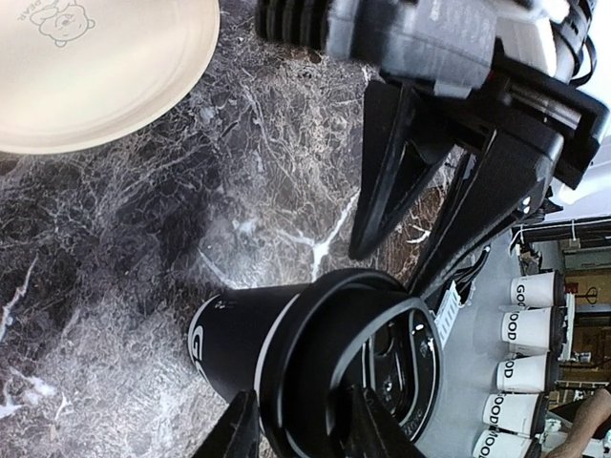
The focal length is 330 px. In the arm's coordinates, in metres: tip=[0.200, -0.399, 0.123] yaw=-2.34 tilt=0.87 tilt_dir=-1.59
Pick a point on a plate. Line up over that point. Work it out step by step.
Plate: at (94, 69)
Going straight down, the gripper lands at: (305, 403)
Offset right in the image ≈ -0.067 m
Offset up in the image ≈ 0.155 m
Image right, in the arm's axes = (cos(yaw), sin(yaw)) = (cos(-2.34), sin(-2.34)) = (-0.696, -0.718)
Image up, in the arm's axes = (-sin(yaw), cos(yaw)) = (0.718, -0.696)
Move = offset right × image right + offset up × image up = -0.067 × (-0.696, -0.718) + 0.155 × (0.718, -0.696) = (0.158, -0.060) m
Goal = tip + move = (0.200, -0.399) + (0.158, -0.060) = (0.358, -0.459) m
Distance to move = √(0.158² + (-0.060)²) = 0.169 m
Lined up already (within 0.02 m)? 0.169 ≥ 0.02, so no
